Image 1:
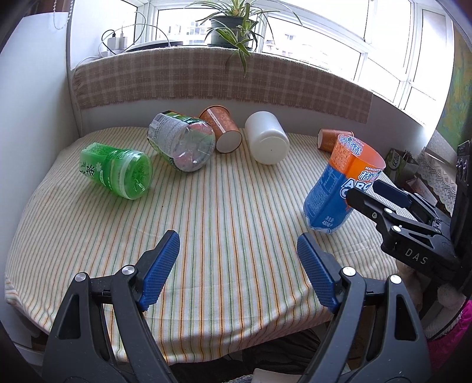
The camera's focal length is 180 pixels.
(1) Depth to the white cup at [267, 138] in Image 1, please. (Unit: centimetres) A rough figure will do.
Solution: 28 centimetres
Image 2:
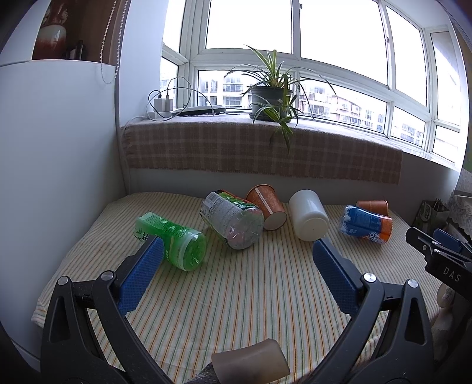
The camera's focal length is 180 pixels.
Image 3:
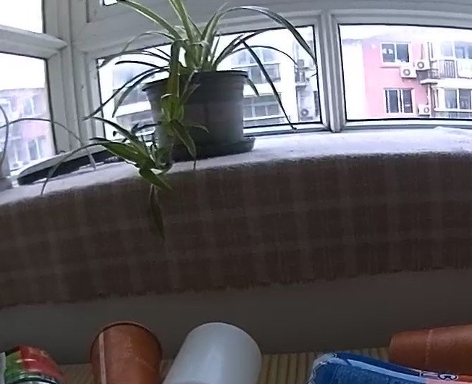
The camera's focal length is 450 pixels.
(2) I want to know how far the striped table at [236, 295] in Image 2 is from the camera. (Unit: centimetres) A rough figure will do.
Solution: 22 centimetres
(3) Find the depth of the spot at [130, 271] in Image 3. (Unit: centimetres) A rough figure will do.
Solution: 48 centimetres
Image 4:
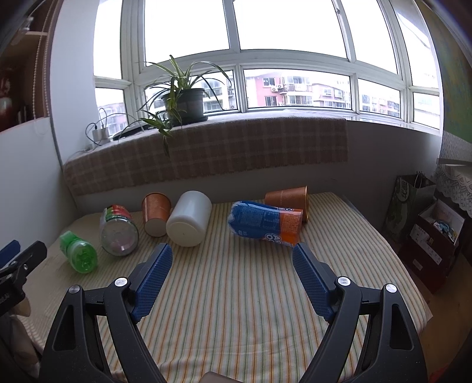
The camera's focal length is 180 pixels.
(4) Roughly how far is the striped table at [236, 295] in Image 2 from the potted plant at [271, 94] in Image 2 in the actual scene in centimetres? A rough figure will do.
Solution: 53 centimetres
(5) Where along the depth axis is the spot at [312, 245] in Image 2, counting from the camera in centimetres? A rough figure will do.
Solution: 32 centimetres
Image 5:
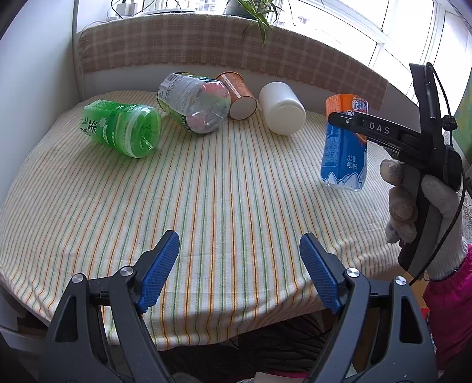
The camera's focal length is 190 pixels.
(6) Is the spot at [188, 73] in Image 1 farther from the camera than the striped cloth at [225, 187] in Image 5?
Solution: yes
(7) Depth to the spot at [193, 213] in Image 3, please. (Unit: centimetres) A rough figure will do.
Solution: 46 centimetres
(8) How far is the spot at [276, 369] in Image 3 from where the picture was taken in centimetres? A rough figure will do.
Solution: 40 centimetres
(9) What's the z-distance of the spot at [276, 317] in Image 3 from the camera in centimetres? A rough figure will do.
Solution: 47 centimetres
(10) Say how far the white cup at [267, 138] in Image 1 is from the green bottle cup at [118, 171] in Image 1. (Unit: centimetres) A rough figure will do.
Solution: 22 centimetres
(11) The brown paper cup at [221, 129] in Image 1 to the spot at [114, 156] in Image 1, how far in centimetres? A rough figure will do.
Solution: 18 centimetres
